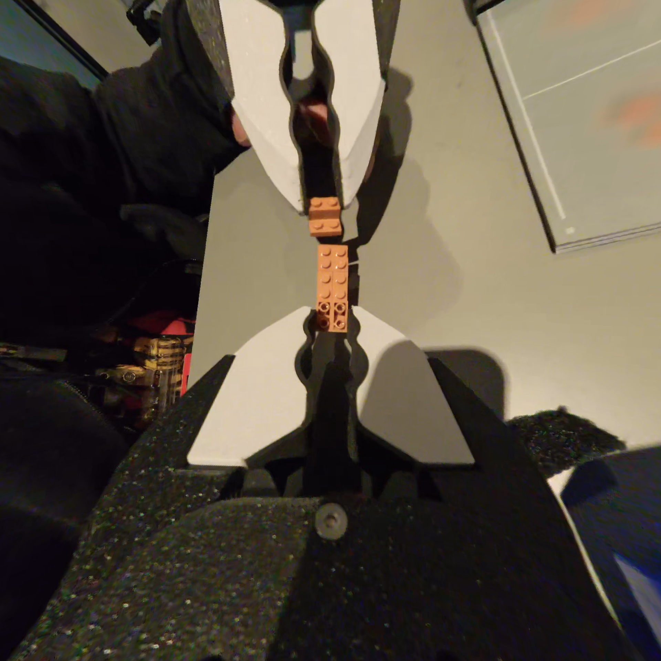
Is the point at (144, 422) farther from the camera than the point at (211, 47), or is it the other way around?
For the point at (144, 422) versus the point at (211, 47), the deeper object is the point at (144, 422).
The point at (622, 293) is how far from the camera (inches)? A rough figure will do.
From the viewpoint of this photo, the point at (622, 293) is 4 in away.
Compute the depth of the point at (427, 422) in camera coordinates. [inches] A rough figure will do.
The z-distance from the camera to the point at (427, 422) is 3 in.
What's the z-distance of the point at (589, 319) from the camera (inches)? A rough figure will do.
The point at (589, 319) sits 5 in from the camera.
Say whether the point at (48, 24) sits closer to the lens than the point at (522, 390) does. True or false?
False.
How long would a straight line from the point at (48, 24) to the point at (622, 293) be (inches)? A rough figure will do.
Taking depth into account, the point at (48, 24) and the point at (622, 293) are 36 in apart.
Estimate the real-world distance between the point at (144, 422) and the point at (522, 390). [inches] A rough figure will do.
The segment joining the point at (144, 422) and the point at (522, 390) has a length of 10 in.
